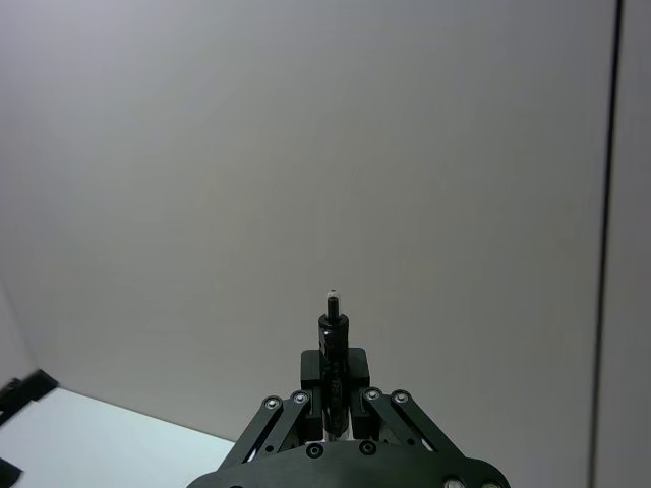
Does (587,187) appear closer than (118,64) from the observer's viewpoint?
Yes

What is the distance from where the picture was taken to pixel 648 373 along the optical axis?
0.311 metres

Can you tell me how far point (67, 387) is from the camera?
82.2 centimetres

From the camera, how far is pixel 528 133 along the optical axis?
298 millimetres

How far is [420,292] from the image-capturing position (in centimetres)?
38.1

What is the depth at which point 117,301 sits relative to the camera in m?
0.628

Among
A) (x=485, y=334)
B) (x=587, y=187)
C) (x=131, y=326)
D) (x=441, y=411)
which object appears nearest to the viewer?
(x=587, y=187)

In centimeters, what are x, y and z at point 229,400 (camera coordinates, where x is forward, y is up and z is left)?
(57.3, -22.4, 13.5)

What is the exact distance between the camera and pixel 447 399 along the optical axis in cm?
40.5

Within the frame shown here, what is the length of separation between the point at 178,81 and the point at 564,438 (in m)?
0.523

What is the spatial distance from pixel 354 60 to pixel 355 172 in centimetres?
9.6

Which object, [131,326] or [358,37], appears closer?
[358,37]

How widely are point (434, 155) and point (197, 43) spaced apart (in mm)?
267

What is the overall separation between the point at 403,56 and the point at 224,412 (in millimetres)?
525

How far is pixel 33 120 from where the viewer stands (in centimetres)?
58.4

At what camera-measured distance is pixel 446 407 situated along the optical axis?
0.409 meters

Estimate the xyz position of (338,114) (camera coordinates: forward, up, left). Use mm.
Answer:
(363, 118, -14)

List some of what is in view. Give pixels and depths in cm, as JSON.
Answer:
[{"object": "pen", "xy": [332, 329], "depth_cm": 15.4}]
